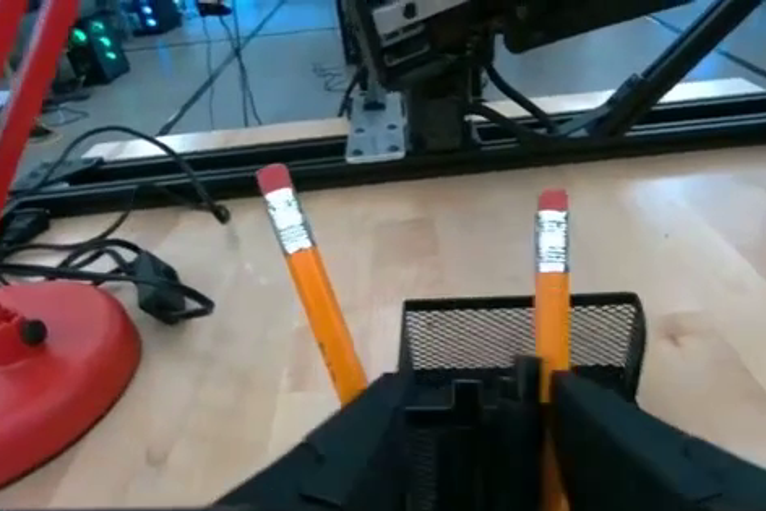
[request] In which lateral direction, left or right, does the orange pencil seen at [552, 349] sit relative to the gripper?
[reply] I'd say right.
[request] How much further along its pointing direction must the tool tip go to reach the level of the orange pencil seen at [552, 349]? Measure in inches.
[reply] 0.2 inches more.
